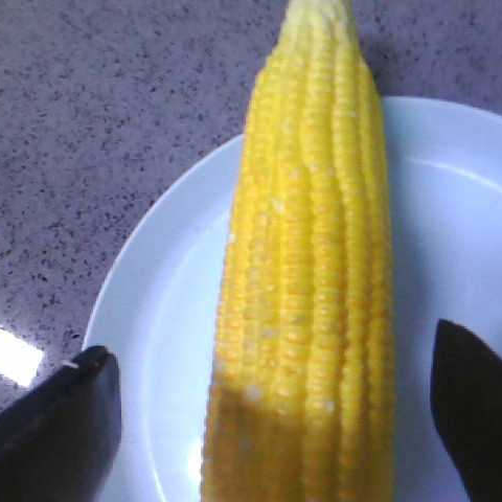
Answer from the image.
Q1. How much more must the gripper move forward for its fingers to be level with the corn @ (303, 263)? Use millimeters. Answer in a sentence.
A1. In the gripper's forward direction, the gap from the tips to the corn @ (303, 263) measures 21 millimeters.

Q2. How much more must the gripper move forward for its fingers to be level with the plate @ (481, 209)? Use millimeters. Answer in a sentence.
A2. In the gripper's forward direction, the gap from the tips to the plate @ (481, 209) measures 65 millimeters.

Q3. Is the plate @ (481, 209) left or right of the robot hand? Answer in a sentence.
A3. With the gripper as reference, the plate @ (481, 209) sits to the right.

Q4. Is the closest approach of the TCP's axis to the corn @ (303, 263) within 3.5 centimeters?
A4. yes

